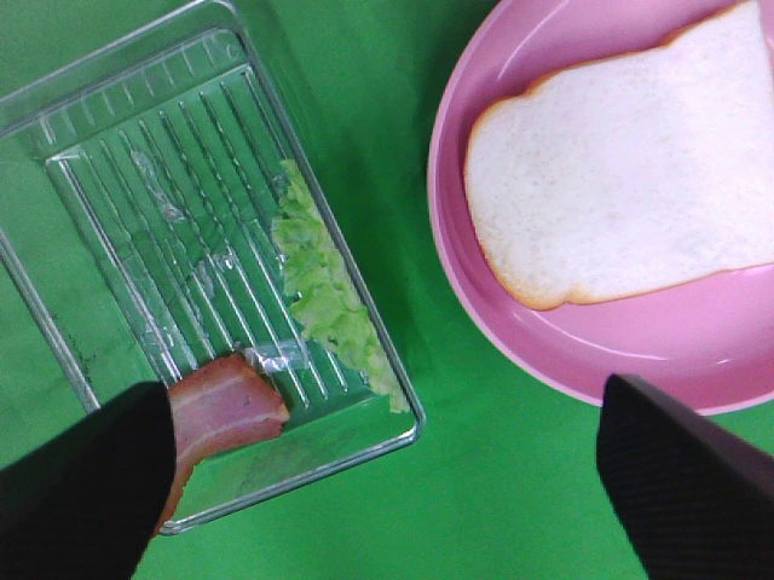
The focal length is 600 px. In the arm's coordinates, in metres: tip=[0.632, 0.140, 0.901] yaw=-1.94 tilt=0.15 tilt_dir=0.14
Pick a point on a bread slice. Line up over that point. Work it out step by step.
Bread slice: pixel (619, 180)
Where the gripper would land: (404, 249)
Error right in the picture ≈ 0.089 m
Error up in the picture ≈ 0.039 m
Picture right, in the arm's axes = (cos(yaw), sin(yaw)) = (cos(-1.94), sin(-1.94)) = (-0.361, -0.933)
Picture up, in the arm's axes = (-sin(yaw), cos(yaw)) = (0.933, -0.361)
Move = error right · picture right + error up · picture up = 0.089 · (-0.361, -0.933) + 0.039 · (0.933, -0.361) = (0.004, -0.097) m
New position = tip + move = (0.632, 0.140) + (0.004, -0.097) = (0.636, 0.043) m
Distance to move = √(0.004² + (-0.097)²) = 0.097 m
Lined up to begin with (within 0.02 m)? 0.097 ≥ 0.02, so no
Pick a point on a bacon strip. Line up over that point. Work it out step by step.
Bacon strip: pixel (226, 410)
Where the gripper would land: (404, 249)
Error right in the picture ≈ -0.088 m
Error up in the picture ≈ -0.086 m
Picture right, in the arm's axes = (cos(yaw), sin(yaw)) = (cos(-1.94), sin(-1.94)) = (-0.361, -0.933)
Picture up, in the arm's axes = (-sin(yaw), cos(yaw)) = (0.933, -0.361)
Move = error right · picture right + error up · picture up = -0.088 · (-0.361, -0.933) + (-0.086) · (0.933, -0.361) = (-0.048, 0.113) m
New position = tip + move = (0.632, 0.140) + (-0.048, 0.113) = (0.584, 0.253) m
Distance to move = √((-0.048)² + 0.113²) = 0.123 m
Lined up to begin with (within 0.02 m)? 0.123 ≥ 0.02, so no
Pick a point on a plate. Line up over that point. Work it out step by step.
Plate: pixel (697, 338)
Where the gripper would land: (404, 249)
Error right in the picture ≈ 0.138 m
Error up in the picture ≈ -0.036 m
Picture right, in the arm's axes = (cos(yaw), sin(yaw)) = (cos(-1.94), sin(-1.94)) = (-0.361, -0.933)
Picture up, in the arm's axes = (-sin(yaw), cos(yaw)) = (0.933, -0.361)
Move = error right · picture right + error up · picture up = 0.138 · (-0.361, -0.933) + (-0.036) · (0.933, -0.361) = (-0.083, -0.116) m
New position = tip + move = (0.632, 0.140) + (-0.083, -0.116) = (0.549, 0.024) m
Distance to move = √((-0.083)² + (-0.116)²) = 0.143 m
Lined up to begin with (within 0.02 m)? 0.143 ≥ 0.02, so no
